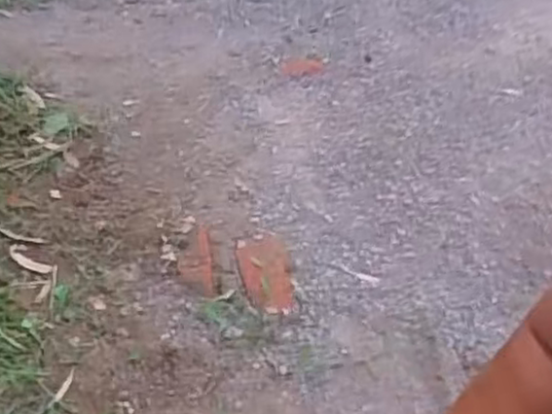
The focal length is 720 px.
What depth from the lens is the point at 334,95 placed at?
1185mm

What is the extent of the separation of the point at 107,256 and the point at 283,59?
20.86 inches

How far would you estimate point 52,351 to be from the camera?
2.627ft

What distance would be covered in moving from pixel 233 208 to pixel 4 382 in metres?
0.38

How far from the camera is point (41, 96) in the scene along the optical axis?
1136 millimetres

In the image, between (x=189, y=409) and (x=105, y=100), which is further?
(x=105, y=100)

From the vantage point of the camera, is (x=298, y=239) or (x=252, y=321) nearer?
(x=252, y=321)

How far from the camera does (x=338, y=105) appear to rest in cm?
115.9

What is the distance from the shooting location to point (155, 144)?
1093mm

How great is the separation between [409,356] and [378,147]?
359 millimetres

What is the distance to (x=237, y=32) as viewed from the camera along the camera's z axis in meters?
1.36

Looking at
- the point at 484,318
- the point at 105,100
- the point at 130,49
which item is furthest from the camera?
the point at 130,49

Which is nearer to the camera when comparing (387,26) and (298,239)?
(298,239)

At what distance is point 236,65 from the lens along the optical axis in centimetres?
127.4

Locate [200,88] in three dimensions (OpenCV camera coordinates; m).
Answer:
(-0.131, -0.203, 1.229)

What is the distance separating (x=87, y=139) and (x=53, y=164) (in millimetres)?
79

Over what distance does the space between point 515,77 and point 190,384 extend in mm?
749

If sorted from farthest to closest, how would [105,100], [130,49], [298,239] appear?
[130,49], [105,100], [298,239]

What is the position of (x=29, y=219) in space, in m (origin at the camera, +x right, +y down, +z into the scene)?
(-0.333, 0.018, 0.942)

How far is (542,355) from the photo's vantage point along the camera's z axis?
1.353 feet

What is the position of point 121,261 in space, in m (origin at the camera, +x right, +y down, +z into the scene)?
(-0.198, 0.071, 0.910)

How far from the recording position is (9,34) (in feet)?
4.43
